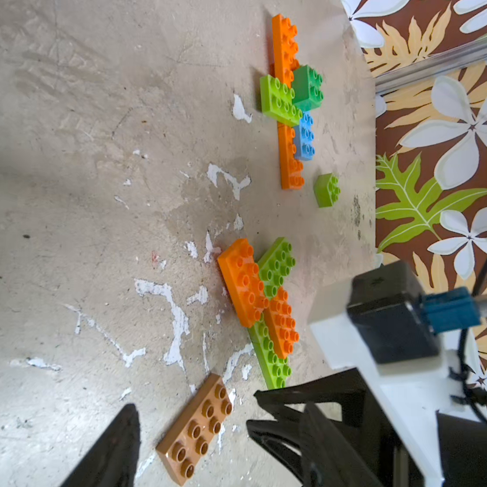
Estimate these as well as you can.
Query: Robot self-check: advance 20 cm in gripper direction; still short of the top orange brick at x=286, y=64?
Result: yes
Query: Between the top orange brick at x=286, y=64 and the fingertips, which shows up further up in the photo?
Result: The top orange brick at x=286, y=64 is further up in the photo.
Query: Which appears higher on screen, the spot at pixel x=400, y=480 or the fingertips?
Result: In the frame, the fingertips appear higher than the spot at pixel x=400, y=480.
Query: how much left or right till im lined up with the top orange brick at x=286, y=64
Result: The side-to-side move that centers the gripper on the top orange brick at x=286, y=64 is 65 mm right.
